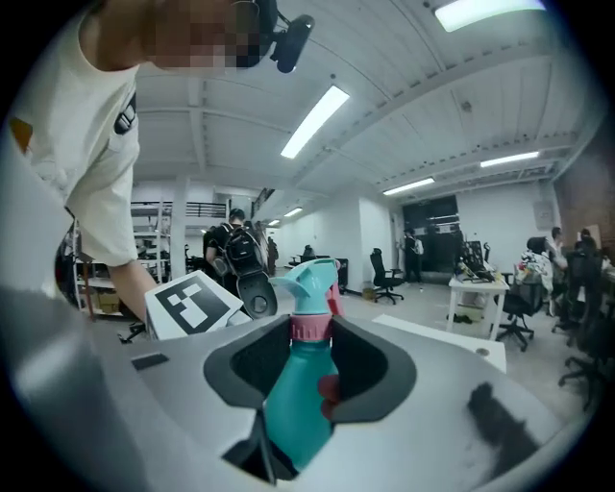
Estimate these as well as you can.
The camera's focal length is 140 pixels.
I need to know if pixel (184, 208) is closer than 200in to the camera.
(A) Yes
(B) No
(A)
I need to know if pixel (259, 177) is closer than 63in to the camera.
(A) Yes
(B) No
(B)
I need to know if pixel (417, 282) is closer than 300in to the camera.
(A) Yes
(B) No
(A)
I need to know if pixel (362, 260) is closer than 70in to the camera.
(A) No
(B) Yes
(A)
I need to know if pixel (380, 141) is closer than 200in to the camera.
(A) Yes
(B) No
(A)
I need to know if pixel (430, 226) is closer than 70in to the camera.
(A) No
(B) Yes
(A)
